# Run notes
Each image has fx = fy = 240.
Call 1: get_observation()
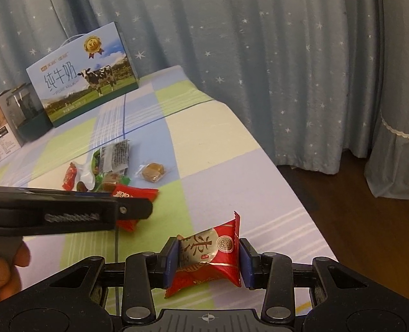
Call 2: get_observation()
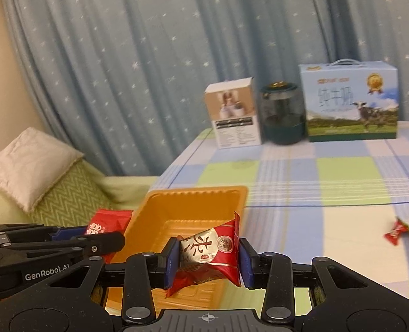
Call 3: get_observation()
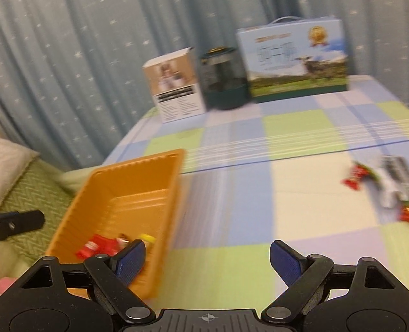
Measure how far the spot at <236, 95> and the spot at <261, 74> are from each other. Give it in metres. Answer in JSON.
{"answer_m": 0.09}
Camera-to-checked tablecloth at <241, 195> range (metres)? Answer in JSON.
{"answer_m": 0.38}
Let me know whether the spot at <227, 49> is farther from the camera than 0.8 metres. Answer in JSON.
{"answer": false}
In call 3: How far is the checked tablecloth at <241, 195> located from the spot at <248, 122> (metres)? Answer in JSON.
{"answer_m": 0.24}
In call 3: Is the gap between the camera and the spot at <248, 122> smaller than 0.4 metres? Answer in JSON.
{"answer": false}
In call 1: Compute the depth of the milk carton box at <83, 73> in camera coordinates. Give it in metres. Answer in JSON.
{"answer_m": 0.55}
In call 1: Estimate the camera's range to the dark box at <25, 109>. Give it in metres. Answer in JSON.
{"answer_m": 0.54}
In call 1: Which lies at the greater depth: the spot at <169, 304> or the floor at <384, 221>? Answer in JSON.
{"answer": "floor at <384, 221>"}
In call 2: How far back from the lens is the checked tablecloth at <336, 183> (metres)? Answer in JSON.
{"answer_m": 0.46}
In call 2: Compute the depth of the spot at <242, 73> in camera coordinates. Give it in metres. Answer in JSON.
{"answer_m": 0.82}
